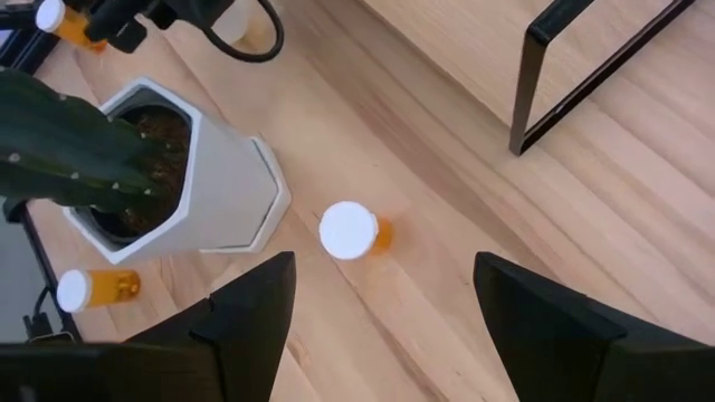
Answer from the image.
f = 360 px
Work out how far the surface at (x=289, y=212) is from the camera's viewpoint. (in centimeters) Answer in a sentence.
The range from the camera to the surface at (x=289, y=212) is 37.6 centimeters.
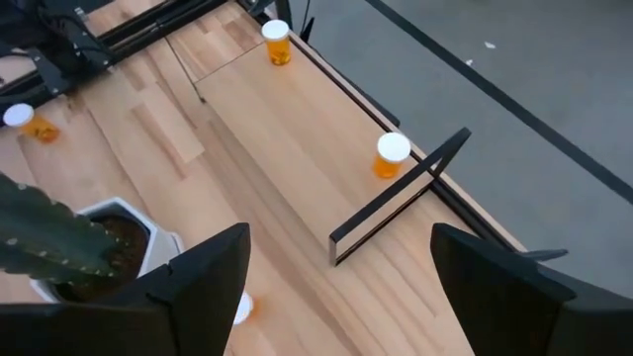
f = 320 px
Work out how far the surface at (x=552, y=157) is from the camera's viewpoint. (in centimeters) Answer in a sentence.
The range from the camera to the surface at (x=552, y=157) is 147.7 centimeters.
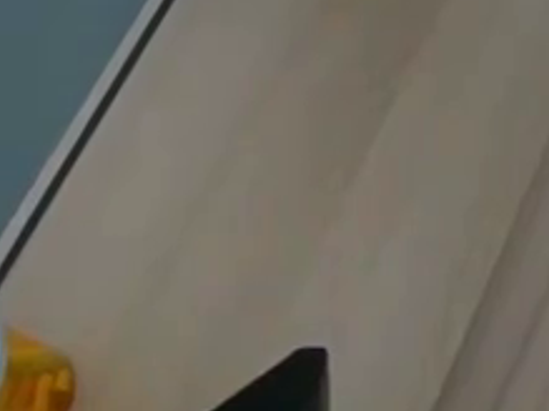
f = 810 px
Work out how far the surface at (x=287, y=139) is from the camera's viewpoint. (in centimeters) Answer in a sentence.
The range from the camera to the surface at (x=287, y=139) is 37.5 centimeters.
